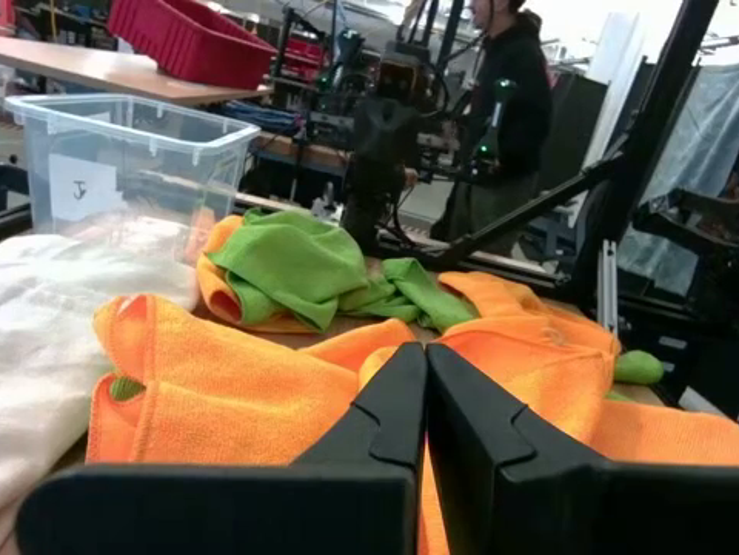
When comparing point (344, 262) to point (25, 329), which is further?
point (344, 262)

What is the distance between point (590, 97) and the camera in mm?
3747

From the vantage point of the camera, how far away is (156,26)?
1916 mm

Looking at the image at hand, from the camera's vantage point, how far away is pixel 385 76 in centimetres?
56.6

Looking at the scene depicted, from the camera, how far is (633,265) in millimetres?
3419

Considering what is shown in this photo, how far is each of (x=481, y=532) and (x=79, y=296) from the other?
39.0 centimetres

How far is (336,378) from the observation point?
1.115ft

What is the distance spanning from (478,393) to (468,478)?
0.013 m

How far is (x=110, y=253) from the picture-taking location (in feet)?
1.560

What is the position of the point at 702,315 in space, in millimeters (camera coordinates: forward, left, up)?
(815, -560, -63)

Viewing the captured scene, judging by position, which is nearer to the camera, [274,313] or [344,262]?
[274,313]

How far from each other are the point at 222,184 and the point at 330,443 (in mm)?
545

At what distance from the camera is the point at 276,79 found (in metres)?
2.224

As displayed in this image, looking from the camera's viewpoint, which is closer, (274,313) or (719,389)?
(274,313)

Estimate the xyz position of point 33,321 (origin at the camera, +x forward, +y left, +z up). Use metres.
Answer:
(0.336, 0.224, -0.029)

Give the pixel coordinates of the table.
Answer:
(119, 65)

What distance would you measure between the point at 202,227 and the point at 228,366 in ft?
0.911

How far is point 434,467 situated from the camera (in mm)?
91
